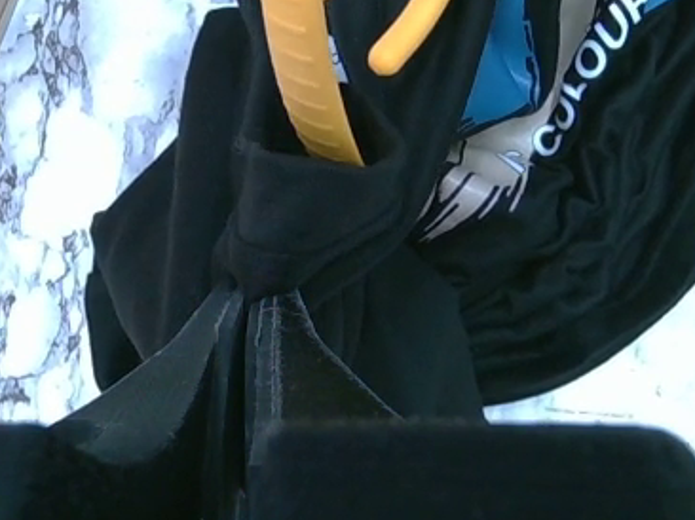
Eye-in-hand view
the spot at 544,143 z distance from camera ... 276 mm
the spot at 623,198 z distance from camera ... 272 mm
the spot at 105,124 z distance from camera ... 303 mm
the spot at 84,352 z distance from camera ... 306 mm
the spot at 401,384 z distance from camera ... 229 mm
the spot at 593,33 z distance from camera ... 256 mm
